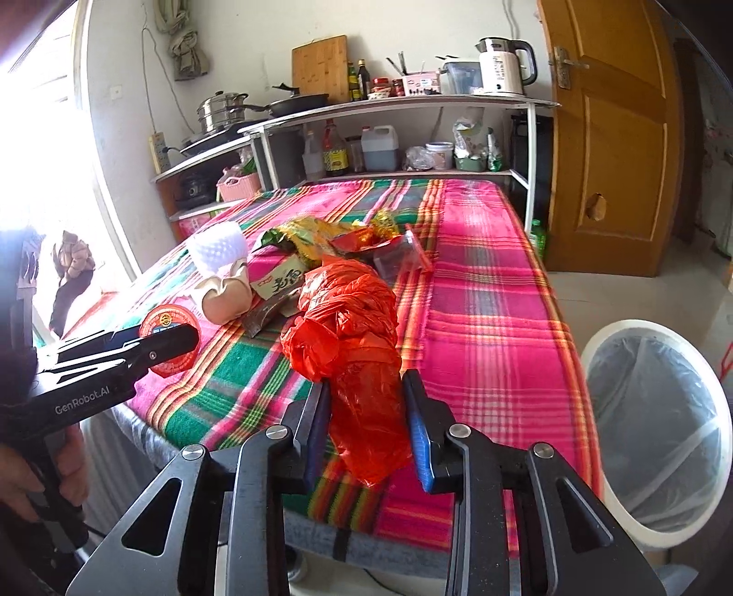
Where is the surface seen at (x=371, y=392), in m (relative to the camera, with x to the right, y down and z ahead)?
(0.003, 0.032, 0.105)

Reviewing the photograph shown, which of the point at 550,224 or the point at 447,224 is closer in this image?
the point at 447,224

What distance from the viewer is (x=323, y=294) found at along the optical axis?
0.125 metres

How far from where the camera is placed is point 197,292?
220mm

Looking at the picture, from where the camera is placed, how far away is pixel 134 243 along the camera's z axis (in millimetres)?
1041

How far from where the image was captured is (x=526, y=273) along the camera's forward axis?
0.229m

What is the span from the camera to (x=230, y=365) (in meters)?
0.192

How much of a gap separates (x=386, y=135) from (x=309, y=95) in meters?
0.383

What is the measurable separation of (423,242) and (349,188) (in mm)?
311

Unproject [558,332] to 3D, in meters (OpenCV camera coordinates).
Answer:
(0.139, 0.017, 0.169)

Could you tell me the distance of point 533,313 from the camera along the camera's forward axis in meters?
0.187

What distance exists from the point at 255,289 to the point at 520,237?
0.967ft

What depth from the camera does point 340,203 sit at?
459 millimetres

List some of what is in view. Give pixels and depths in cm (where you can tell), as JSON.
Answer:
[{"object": "clear liner", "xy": [660, 427]}, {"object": "crumpled red plastic bag", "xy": [353, 330], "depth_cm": 11.3}, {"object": "wooden door", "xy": [609, 138]}]

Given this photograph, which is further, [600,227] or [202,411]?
[600,227]

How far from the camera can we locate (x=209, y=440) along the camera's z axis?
132 mm

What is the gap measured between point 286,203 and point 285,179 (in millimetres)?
708

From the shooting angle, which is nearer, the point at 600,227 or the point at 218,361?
the point at 218,361
